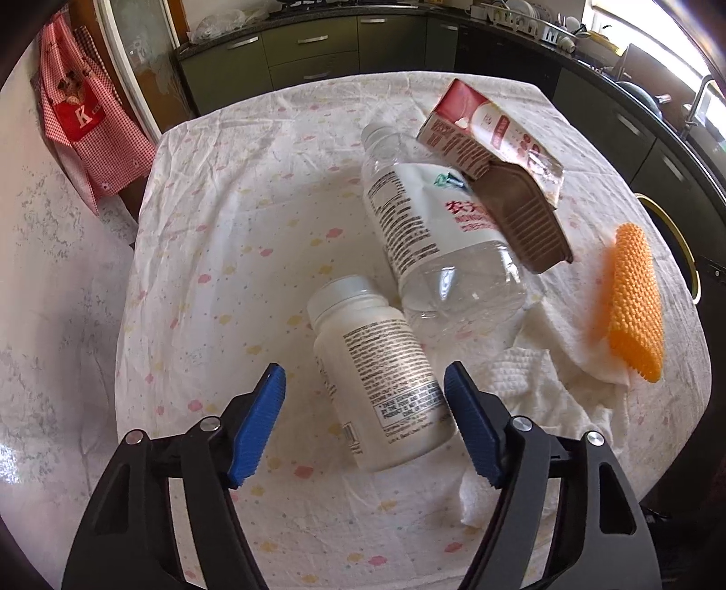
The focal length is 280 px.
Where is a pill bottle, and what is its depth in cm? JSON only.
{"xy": [381, 377], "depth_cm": 10.1}
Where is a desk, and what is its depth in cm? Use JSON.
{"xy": [218, 254], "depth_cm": 18.6}
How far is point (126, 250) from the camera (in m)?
0.769
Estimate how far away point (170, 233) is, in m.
0.202
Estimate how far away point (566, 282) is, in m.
0.165
